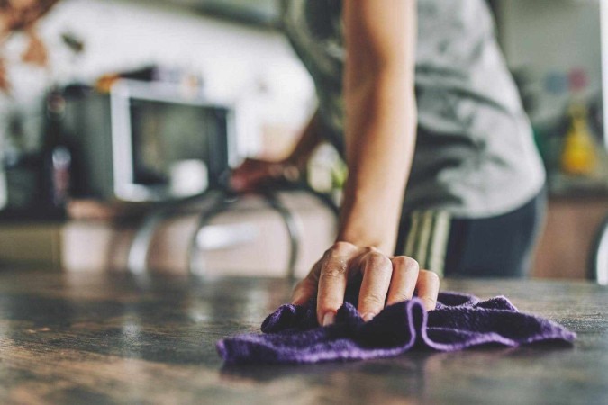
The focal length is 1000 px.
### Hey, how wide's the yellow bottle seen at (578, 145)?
Probably around 0.09 meters.

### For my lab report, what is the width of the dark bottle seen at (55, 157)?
I'd put it at 0.06 meters.

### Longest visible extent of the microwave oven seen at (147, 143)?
Probably 0.42 meters.

